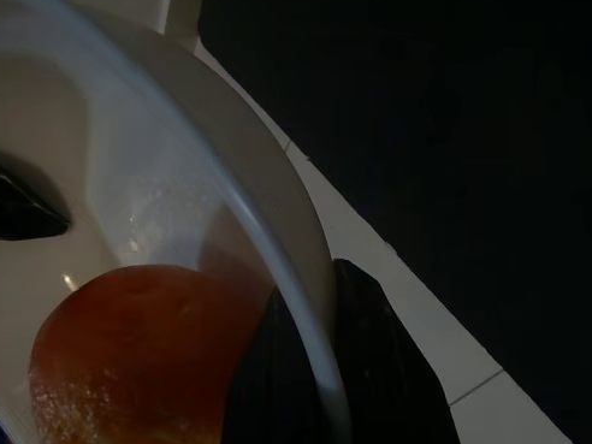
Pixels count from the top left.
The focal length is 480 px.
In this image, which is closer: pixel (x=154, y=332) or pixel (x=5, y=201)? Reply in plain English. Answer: Comparing pixel (x=154, y=332) with pixel (x=5, y=201), the nearer to the camera is pixel (x=154, y=332).
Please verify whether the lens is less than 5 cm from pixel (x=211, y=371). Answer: No.
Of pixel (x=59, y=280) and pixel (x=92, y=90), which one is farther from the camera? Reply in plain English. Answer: Of pixel (x=92, y=90) and pixel (x=59, y=280), the one farther from the camera is pixel (x=59, y=280).
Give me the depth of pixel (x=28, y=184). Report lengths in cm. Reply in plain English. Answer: Looking through the camera, pixel (x=28, y=184) is about 14.5 cm away.
